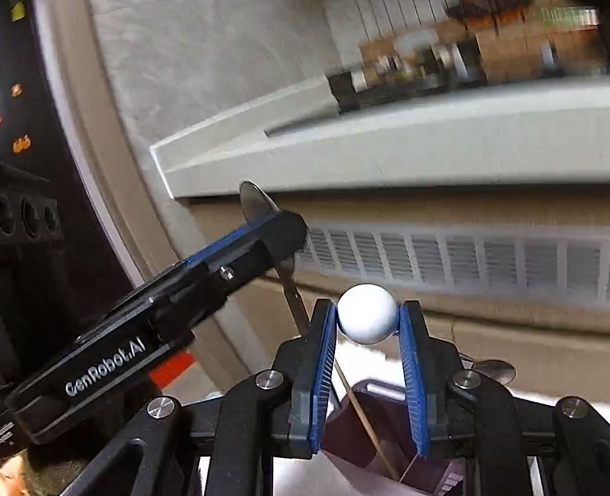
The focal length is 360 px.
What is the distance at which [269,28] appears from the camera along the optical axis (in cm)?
75.1

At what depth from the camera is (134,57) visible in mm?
560

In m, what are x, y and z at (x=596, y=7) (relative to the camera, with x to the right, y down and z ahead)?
(0.339, -0.289, 0.254)

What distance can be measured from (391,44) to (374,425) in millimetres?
837

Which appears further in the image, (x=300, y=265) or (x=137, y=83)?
(x=137, y=83)

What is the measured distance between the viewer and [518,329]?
31.9 cm

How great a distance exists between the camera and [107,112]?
0.542m

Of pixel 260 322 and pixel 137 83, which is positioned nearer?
pixel 137 83

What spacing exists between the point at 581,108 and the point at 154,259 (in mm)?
664

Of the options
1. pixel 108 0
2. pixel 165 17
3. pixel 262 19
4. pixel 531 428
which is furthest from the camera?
pixel 262 19

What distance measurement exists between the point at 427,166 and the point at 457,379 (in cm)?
21.4

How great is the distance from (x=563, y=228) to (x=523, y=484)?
9.77 inches

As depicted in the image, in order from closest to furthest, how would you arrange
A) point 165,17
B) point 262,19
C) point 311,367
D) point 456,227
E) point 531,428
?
point 531,428 → point 311,367 → point 456,227 → point 165,17 → point 262,19

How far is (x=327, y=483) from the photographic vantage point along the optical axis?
349 mm

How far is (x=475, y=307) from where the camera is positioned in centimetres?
32.9

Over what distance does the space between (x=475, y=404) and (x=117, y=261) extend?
6.598 feet

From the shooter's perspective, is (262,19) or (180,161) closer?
(180,161)

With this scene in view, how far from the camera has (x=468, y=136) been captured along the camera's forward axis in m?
0.220

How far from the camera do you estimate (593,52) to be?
461 mm

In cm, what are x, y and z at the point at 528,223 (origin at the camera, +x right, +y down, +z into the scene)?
(17.3, -1.7, 24.4)

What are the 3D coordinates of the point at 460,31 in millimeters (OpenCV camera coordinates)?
(334, -485, 650)

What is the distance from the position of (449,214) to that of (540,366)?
0.648 ft

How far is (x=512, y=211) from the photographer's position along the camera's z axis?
0.250 meters
